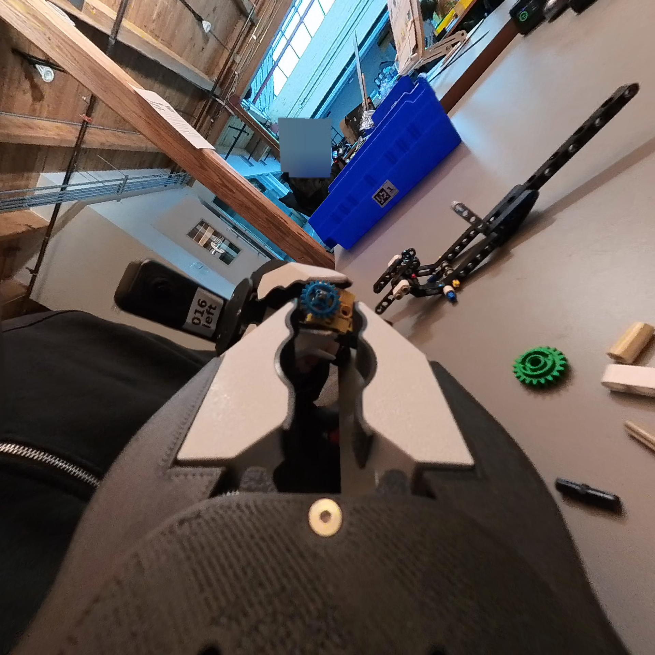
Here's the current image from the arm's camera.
- Please tell me the depth of pixel (378, 330) as seen from the camera.
- 11 centimetres
- Let me know the depth of pixel (351, 21).
- 465 centimetres
- Can you measure pixel (351, 21) to pixel (113, 14)?
- 384 centimetres
